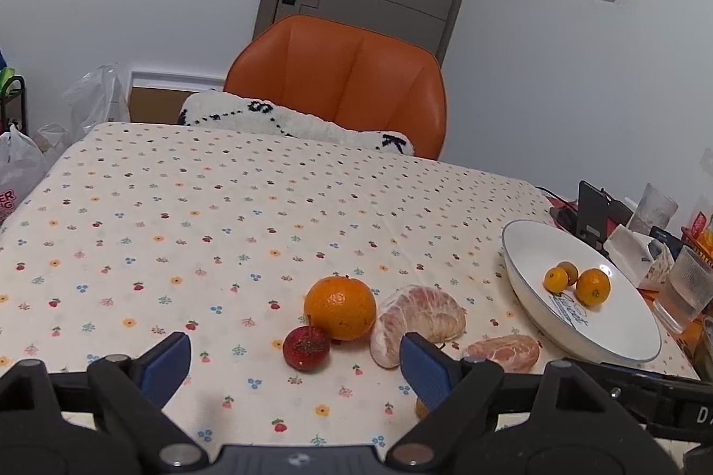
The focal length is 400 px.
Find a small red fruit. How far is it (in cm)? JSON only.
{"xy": [305, 346], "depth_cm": 21.2}
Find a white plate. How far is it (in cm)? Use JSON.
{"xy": [617, 331], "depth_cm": 30.1}
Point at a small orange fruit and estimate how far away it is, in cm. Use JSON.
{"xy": [593, 286], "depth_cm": 31.4}
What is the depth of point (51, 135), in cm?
132.5
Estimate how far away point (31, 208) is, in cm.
27.4
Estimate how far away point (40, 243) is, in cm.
24.6
